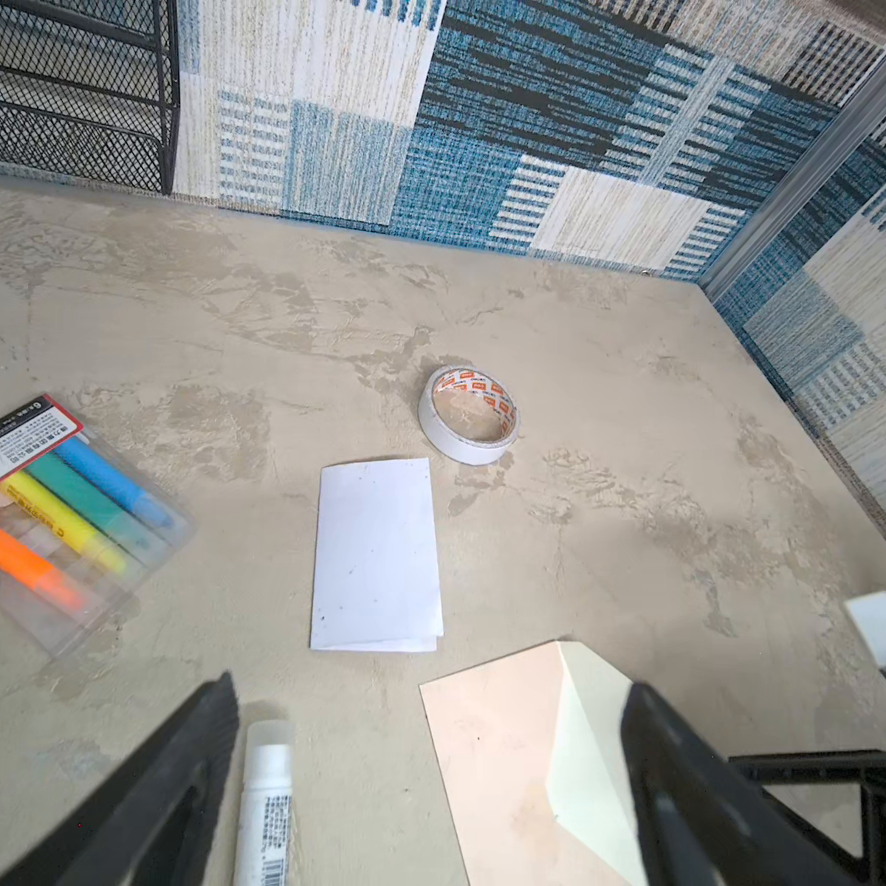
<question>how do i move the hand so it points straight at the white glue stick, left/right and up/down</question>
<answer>0.076 metres to the left, 0.178 metres down</answer>
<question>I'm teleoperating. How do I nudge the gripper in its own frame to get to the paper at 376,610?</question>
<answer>0.029 metres to the left, 0.155 metres down, 0.176 metres forward</answer>
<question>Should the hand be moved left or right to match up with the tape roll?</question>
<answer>Right</answer>
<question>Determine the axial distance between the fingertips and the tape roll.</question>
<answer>0.309 metres</answer>
